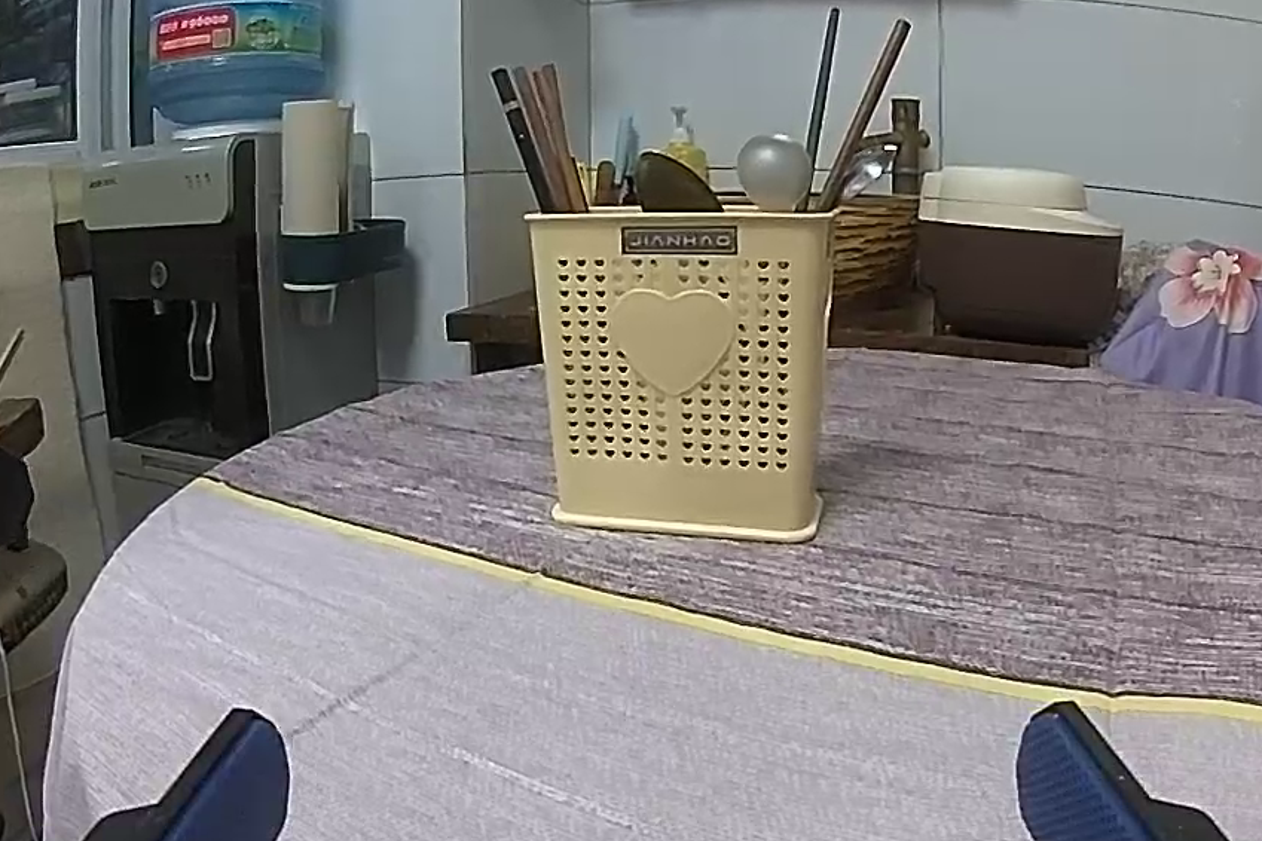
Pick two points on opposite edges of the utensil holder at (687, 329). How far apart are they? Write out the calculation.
True size ≈ 13.2 cm
Opposite edges: (546, 371), (824, 378)
Apparent size = √((824 - 546)² + (378 - 371)²) = 278 px
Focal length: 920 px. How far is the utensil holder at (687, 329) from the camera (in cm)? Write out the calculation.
Distance from the camera = focal length · true size / apparent size = 920 · 13.2 / 278 = 43.7 cm
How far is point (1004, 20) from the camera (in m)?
1.23
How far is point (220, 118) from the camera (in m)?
1.06
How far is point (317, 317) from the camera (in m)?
1.10
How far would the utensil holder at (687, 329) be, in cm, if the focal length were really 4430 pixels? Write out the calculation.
Distance from the camera = focal length · true size / apparent size = 4430 · 13.2 / 278 = 210.3 cm
